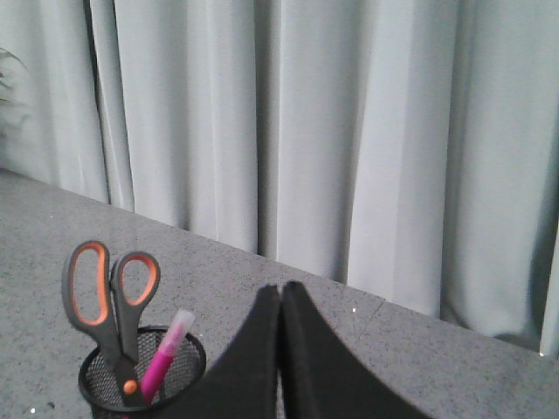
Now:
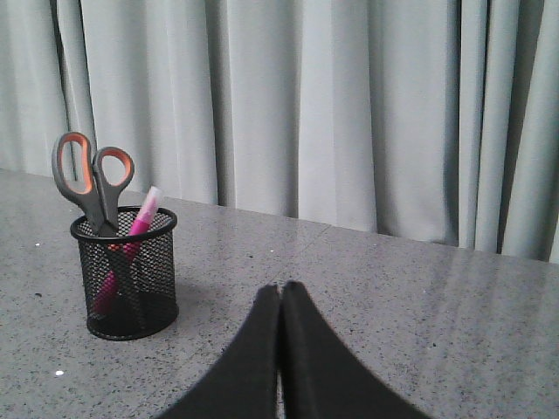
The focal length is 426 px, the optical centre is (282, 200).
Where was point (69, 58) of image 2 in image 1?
[105, 78]
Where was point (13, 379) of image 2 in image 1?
out of view
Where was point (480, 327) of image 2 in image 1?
out of view
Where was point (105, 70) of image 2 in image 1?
[143, 95]
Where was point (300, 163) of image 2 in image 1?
[354, 224]
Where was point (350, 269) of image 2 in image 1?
[410, 387]
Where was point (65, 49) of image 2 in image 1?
[102, 67]
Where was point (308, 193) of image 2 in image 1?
[361, 257]
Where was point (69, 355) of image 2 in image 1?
out of view
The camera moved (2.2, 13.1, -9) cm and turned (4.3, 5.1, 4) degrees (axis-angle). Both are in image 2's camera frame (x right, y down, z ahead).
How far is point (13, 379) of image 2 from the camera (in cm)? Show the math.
Match in image 1: out of view, so can't triangulate
Depth: about 32.4 cm
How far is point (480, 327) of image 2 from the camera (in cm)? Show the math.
Match in image 1: out of view, so can't triangulate
Depth: about 41.2 cm
